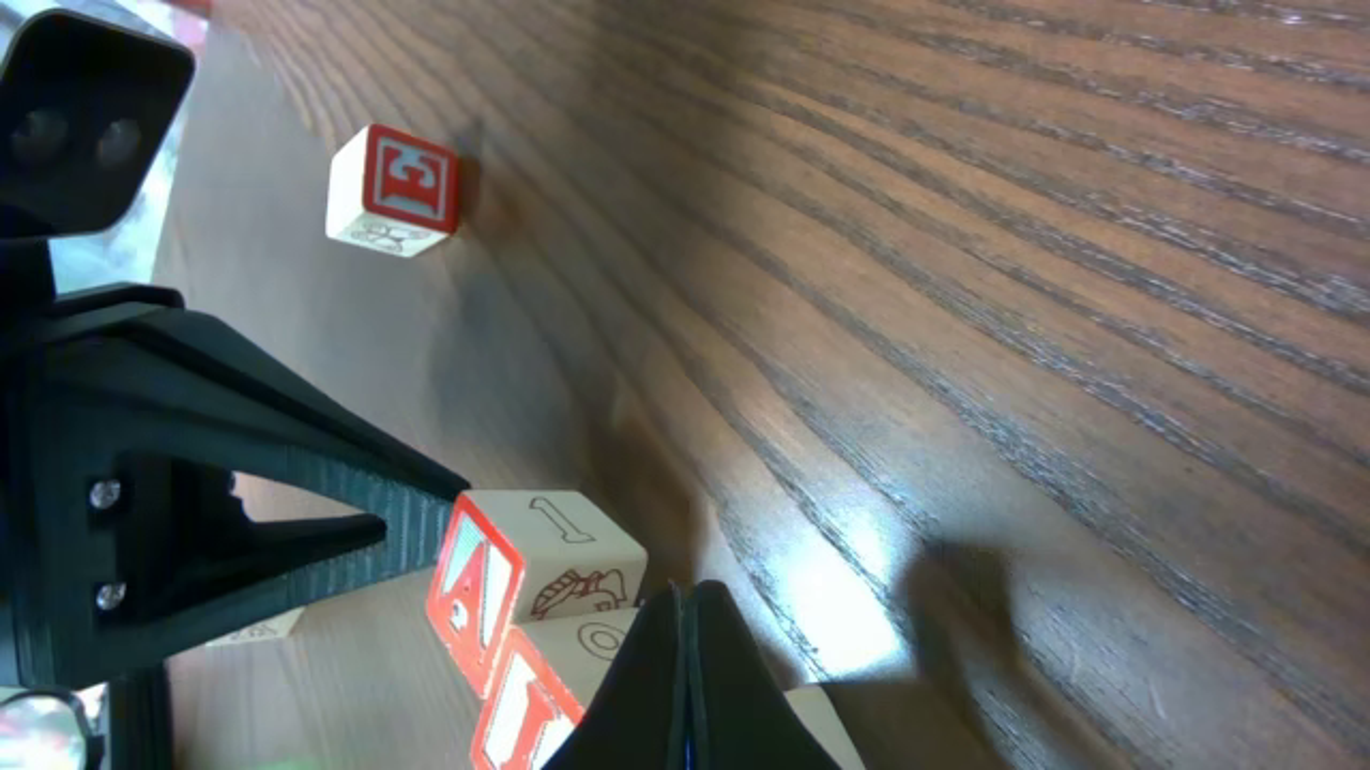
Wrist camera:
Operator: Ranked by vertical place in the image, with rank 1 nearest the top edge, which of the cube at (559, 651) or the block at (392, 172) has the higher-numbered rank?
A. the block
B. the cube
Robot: B
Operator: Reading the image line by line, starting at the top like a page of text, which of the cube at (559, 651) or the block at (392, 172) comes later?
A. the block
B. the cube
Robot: B
